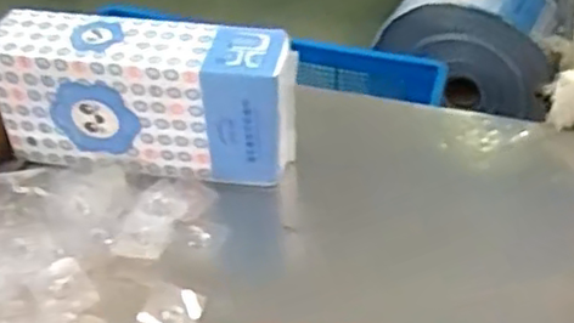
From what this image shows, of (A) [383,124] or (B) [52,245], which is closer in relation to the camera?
(B) [52,245]

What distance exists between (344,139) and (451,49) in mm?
962

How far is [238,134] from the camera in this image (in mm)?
868

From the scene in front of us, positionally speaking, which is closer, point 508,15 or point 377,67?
point 377,67

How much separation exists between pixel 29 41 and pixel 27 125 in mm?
104

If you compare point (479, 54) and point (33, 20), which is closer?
point (33, 20)

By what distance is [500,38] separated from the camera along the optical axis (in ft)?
6.04

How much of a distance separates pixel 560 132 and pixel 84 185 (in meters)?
0.57

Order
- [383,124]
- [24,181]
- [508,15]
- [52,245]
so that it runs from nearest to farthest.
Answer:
1. [52,245]
2. [24,181]
3. [383,124]
4. [508,15]

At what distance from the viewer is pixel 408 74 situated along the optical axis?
5.453ft

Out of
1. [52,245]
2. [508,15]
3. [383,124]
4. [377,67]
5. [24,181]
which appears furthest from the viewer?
[508,15]

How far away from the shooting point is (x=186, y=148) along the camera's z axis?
0.89 metres

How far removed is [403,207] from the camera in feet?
3.53

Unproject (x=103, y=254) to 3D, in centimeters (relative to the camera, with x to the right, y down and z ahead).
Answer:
(-18.6, 9.5, 81.4)

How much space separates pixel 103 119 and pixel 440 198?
458 mm

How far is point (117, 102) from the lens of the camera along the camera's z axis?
867 millimetres

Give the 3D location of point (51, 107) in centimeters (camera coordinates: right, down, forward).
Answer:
(-25.9, -5.9, 88.4)

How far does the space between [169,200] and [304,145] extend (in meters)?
0.25

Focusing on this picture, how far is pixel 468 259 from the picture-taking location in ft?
3.57

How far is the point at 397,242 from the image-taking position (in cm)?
109.8

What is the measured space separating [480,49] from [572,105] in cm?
94.2

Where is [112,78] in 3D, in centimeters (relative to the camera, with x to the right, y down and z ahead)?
(-18.3, -8.7, 84.2)

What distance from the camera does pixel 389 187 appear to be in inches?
41.94
